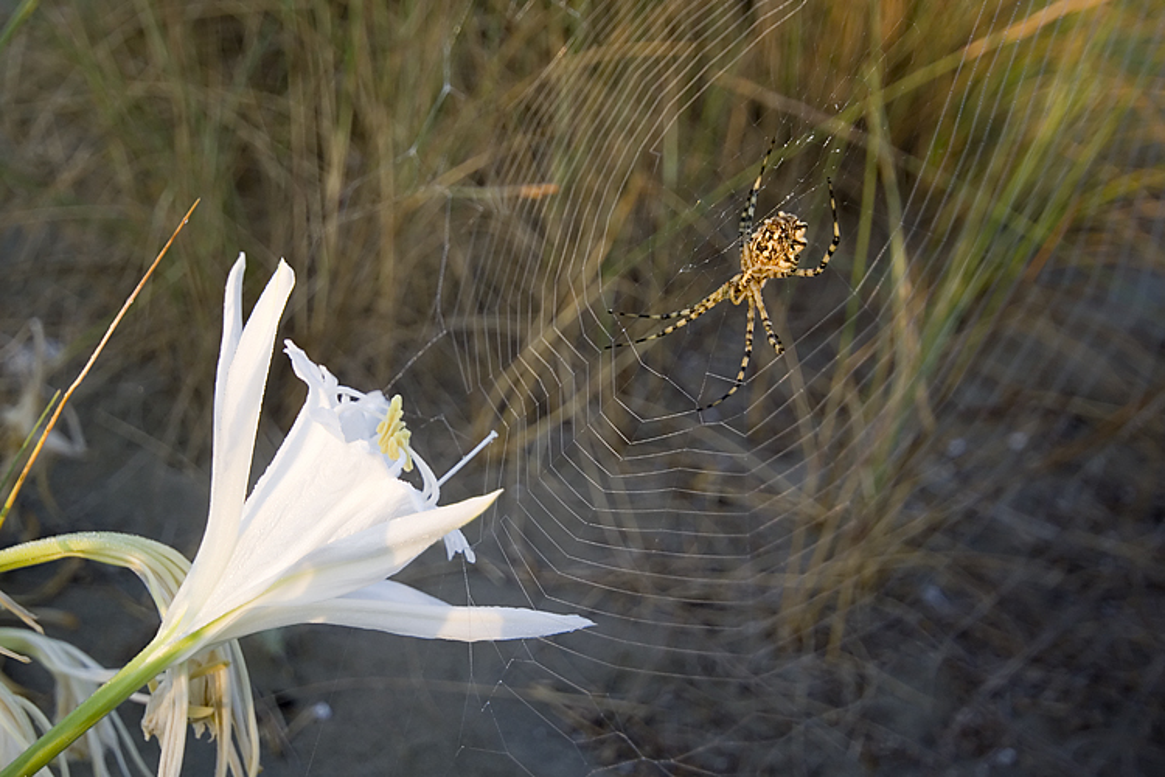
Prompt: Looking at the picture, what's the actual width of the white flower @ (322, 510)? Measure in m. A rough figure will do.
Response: About 0.08 metres

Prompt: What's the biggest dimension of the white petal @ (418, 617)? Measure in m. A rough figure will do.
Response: About 0.07 metres

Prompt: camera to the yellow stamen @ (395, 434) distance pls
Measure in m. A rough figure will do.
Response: About 0.27 metres

